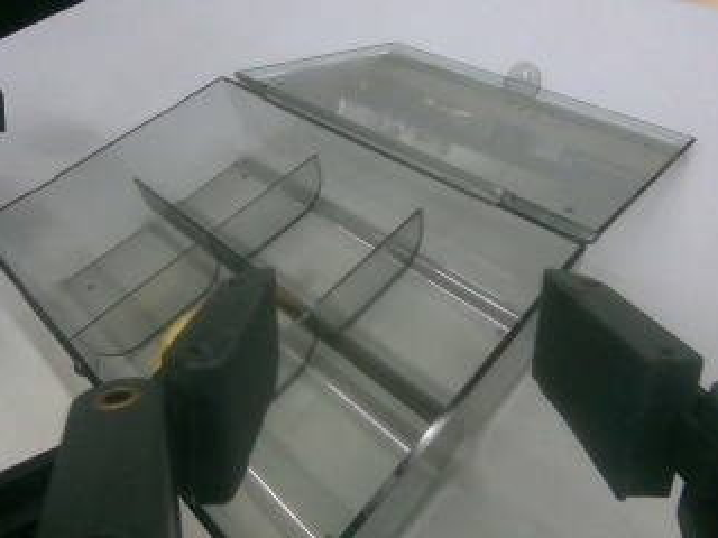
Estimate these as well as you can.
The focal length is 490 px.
The point at <57, 52> is at a depth of 0.376 meters.
Looking at the point at <618, 411> and the point at <12, 142>, the one further back is the point at <12, 142>.
The range from the camera to the point at <333, 449> is 0.157 meters.
